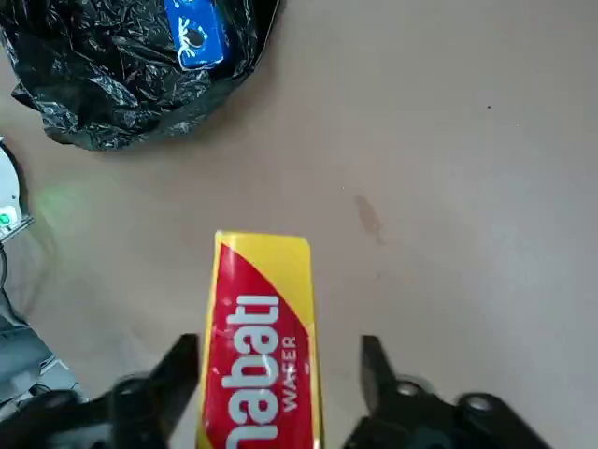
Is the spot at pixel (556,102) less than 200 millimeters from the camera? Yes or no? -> No.
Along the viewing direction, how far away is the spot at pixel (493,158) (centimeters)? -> Approx. 43.0 centimeters.
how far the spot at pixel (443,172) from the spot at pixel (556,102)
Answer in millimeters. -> Approx. 136 millimeters.
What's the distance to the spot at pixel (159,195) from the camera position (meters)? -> Approx. 0.545 meters.
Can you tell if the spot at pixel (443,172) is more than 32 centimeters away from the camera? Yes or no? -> Yes.
